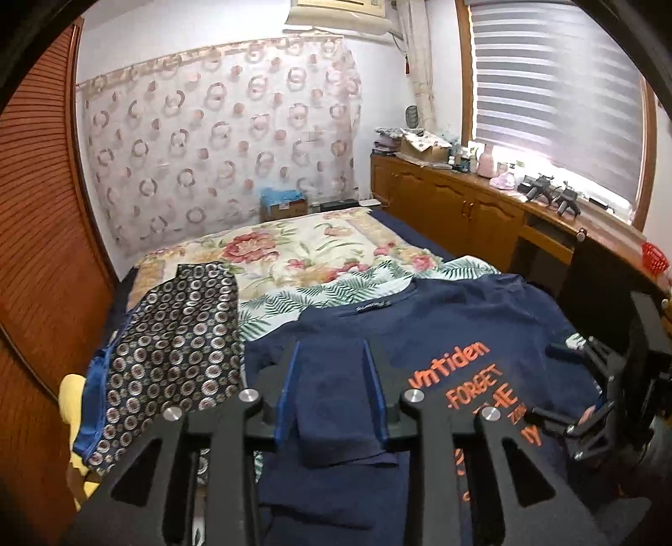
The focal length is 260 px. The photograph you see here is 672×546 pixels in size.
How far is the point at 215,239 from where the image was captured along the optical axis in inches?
50.40

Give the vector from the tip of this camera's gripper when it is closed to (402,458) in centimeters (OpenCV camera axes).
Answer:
(7.1, 15.1, 8.3)

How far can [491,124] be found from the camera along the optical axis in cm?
141.2

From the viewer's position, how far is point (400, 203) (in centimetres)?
204.6

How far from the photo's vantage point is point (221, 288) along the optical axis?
1.119 ft

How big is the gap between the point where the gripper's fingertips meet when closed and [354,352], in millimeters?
219

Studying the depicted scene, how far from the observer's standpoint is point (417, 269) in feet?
3.286

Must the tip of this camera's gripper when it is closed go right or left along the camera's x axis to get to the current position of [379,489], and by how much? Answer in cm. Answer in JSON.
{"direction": "right", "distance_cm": 4.4}

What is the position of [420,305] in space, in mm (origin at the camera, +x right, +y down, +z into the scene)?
(141, 44, 404)

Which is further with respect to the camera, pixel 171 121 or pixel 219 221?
pixel 219 221

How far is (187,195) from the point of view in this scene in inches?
65.86

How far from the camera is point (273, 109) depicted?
1.639m

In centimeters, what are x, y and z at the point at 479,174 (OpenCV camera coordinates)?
(101.3, -72.8, 149.7)

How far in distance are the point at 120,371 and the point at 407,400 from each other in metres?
0.285

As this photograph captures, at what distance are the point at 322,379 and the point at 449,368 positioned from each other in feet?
0.556

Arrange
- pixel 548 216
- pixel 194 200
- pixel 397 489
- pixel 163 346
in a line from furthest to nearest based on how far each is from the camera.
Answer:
1. pixel 194 200
2. pixel 548 216
3. pixel 163 346
4. pixel 397 489

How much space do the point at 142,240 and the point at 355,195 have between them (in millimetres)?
1887

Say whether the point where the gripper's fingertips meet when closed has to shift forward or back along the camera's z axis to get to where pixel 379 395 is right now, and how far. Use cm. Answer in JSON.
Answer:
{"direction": "back", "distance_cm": 5.4}

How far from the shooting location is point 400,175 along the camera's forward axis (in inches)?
75.59

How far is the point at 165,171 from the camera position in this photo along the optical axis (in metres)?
1.502

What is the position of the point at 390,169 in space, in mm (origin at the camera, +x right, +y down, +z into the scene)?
(479, -922, 2014)

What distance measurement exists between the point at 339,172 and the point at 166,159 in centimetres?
142.4

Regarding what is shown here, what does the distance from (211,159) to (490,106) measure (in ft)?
7.029

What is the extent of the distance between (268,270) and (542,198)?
152.3 centimetres

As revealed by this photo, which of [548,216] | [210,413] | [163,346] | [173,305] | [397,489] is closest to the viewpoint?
[210,413]

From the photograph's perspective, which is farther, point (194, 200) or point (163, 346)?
point (194, 200)
